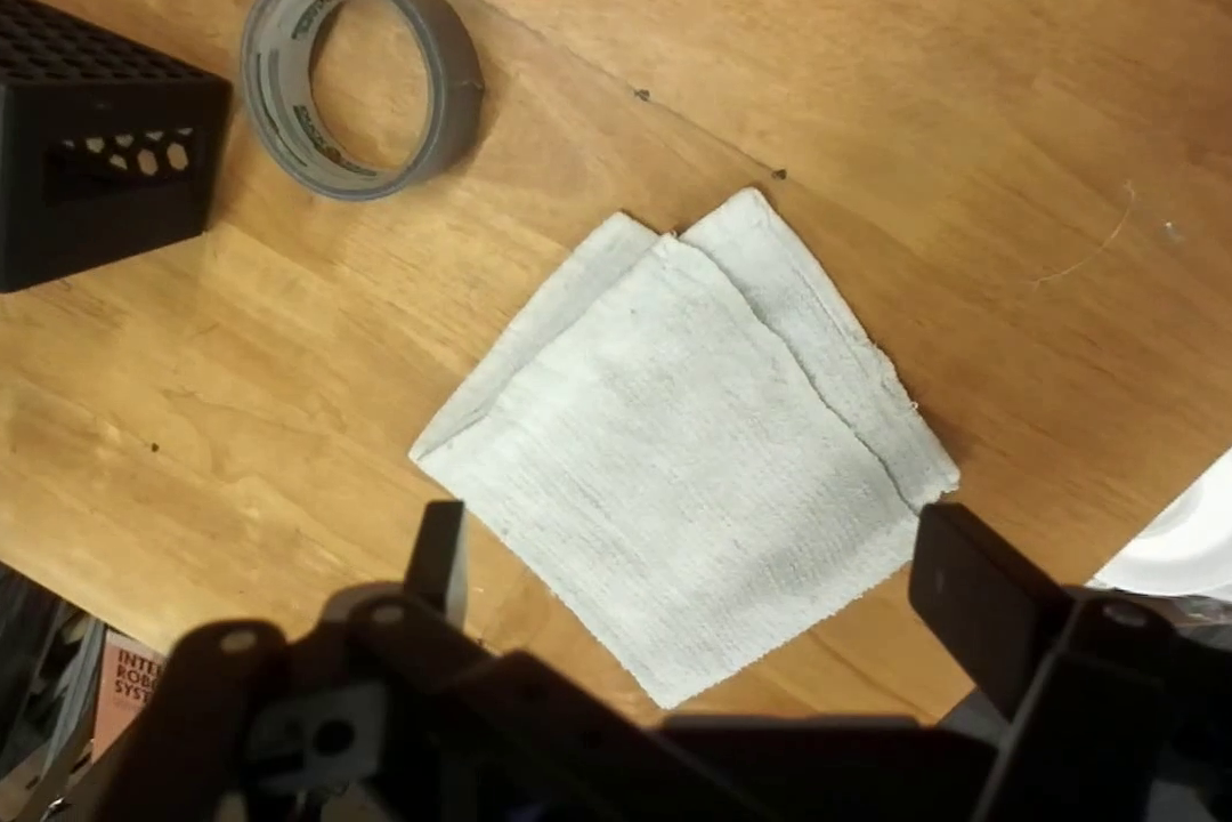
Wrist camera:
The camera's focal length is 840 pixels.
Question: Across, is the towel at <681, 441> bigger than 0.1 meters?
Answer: Yes

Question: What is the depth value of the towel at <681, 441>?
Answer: 39.8 centimeters from the camera.

